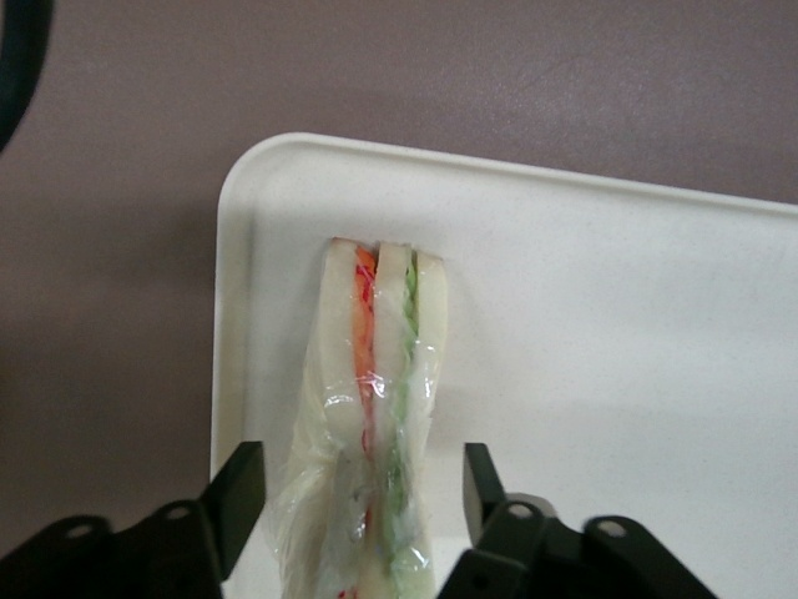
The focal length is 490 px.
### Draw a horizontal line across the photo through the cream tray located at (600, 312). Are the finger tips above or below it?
below

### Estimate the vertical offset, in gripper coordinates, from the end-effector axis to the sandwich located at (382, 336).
0.038 meters up

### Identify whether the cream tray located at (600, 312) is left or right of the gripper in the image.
right

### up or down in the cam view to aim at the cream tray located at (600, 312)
up

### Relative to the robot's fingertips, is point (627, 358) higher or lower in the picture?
higher

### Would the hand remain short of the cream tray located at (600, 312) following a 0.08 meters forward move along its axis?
no

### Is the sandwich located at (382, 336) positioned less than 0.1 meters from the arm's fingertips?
yes

